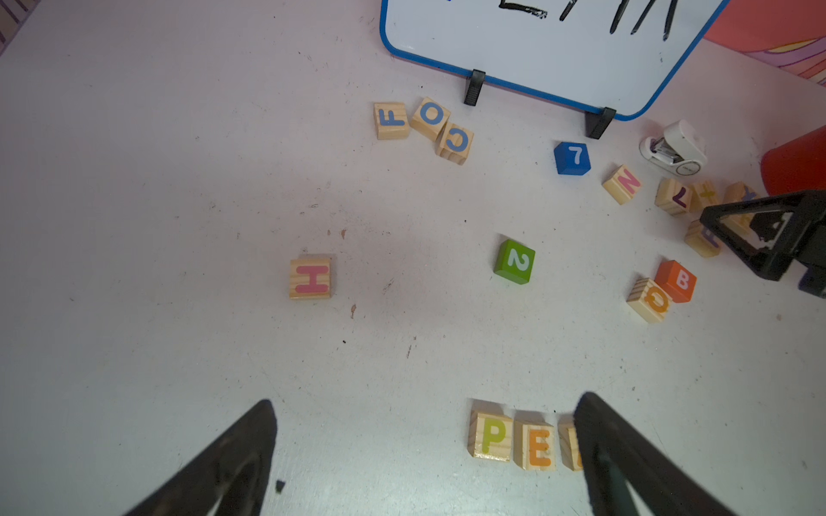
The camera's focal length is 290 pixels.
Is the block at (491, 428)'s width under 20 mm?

no

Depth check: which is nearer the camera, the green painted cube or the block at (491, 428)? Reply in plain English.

The block, it seems.

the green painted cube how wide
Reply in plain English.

I'd say 33 mm.

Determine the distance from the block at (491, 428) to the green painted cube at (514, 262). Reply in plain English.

Estimated: 130 mm.

